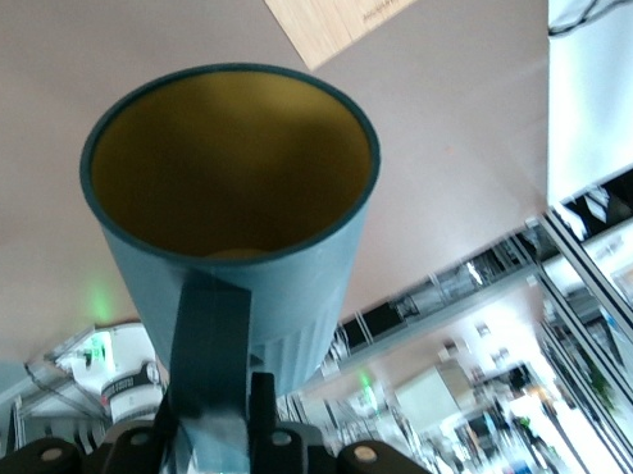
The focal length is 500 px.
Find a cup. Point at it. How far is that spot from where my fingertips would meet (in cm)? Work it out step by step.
Where the fingertips would meet: pixel (221, 418), depth ≈ 16.4 cm
Cup: pixel (231, 226), depth ≈ 21.3 cm
Forward = object depth - fingertip depth = 21.3 - 16.4 = 4.9 cm
Right of the fingertips ≈ 0.1 cm
Down from the fingertips ≈ -6.4 cm
Straight-line distance = √(forward² + right² + down²) = √(4.9² + 0.1² + (-6.4)²) = 8.1 cm
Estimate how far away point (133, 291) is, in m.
0.147
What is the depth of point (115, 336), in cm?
105.8
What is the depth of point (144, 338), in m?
1.081
